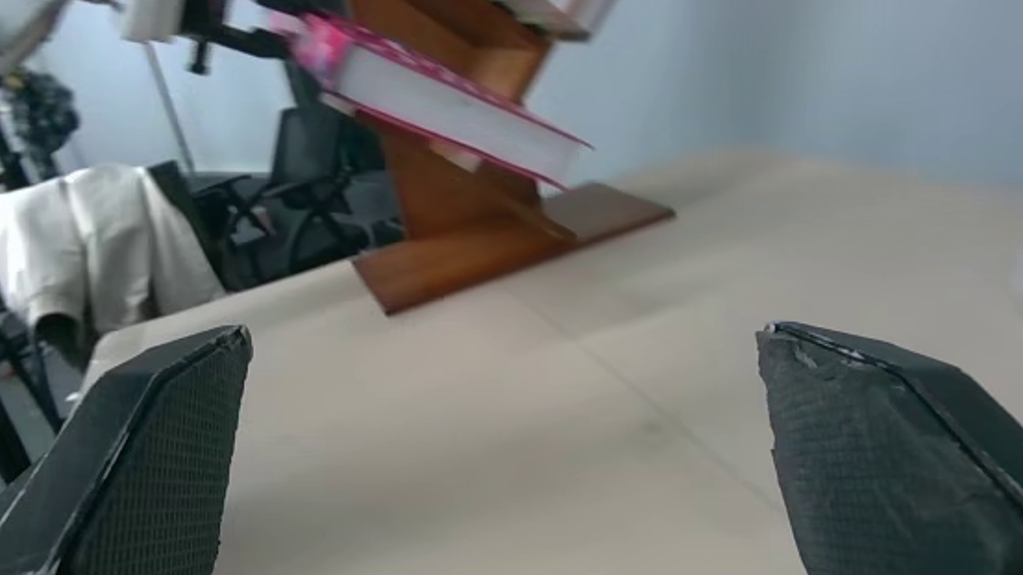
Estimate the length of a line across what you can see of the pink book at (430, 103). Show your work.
Physical size ~ 23.0 cm
Opposite edges: (291, 40), (570, 168)
Apparent size = sqrt((570 - 291)**2 + (168 - 40)**2) = 307 px
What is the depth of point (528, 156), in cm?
55.8
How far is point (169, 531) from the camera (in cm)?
7.2
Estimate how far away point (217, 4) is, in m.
0.487
